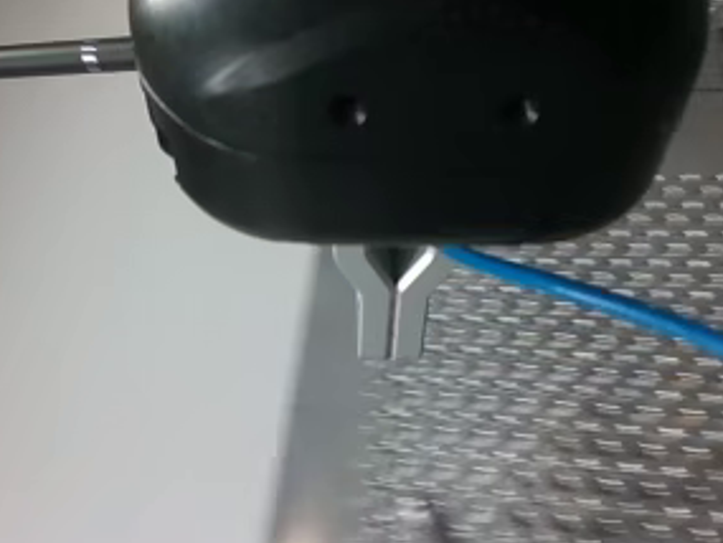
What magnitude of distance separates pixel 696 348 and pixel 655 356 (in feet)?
0.067

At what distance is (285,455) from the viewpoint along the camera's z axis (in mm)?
425

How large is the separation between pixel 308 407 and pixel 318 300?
7.0 centimetres

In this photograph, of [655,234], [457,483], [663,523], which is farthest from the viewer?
[655,234]

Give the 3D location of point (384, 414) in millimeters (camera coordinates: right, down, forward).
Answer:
(13, 80, 425)

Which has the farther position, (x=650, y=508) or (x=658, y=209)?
(x=658, y=209)

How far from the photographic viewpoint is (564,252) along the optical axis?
45.5 centimetres

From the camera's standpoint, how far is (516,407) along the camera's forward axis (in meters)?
0.412

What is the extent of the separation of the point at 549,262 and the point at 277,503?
0.207 metres

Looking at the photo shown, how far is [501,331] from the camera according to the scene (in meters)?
0.437

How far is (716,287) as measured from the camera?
42.4 centimetres

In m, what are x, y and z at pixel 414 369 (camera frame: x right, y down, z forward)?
(0.030, 0.055, 0.436)

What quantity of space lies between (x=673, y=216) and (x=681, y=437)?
5.25 inches

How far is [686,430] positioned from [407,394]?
14.2 cm

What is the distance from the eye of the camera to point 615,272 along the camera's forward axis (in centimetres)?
44.1

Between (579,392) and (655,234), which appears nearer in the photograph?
(579,392)

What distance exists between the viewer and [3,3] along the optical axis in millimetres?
1906

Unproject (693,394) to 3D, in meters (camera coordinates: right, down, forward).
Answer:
(0.168, 0.063, 0.396)

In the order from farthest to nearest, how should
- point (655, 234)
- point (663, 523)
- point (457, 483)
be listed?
1. point (655, 234)
2. point (457, 483)
3. point (663, 523)

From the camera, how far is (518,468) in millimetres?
395

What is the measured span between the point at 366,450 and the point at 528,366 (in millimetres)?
100

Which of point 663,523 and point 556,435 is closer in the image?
point 663,523

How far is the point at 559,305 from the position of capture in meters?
0.438
